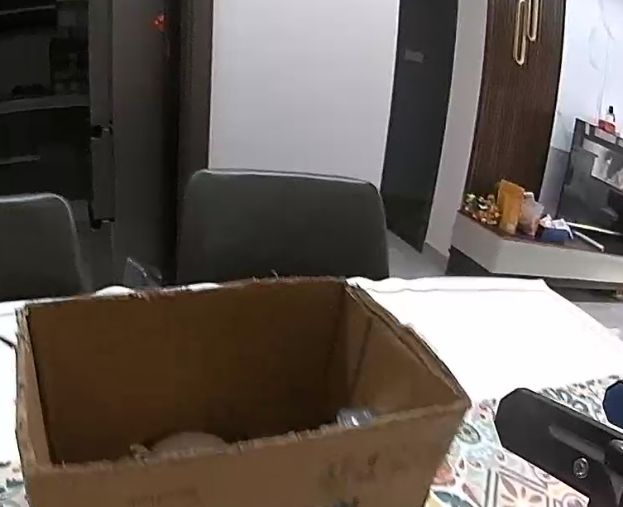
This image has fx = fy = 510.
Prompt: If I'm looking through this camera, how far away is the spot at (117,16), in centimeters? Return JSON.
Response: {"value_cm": 138.4}

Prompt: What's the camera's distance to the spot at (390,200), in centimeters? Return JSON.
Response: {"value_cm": 366.7}

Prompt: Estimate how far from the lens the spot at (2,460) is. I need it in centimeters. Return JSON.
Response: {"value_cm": 32.5}

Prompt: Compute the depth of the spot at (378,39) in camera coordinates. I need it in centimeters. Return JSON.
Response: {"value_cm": 152.1}

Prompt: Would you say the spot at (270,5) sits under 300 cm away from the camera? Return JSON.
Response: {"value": true}

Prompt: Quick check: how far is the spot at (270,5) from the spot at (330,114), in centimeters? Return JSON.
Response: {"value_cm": 38.0}

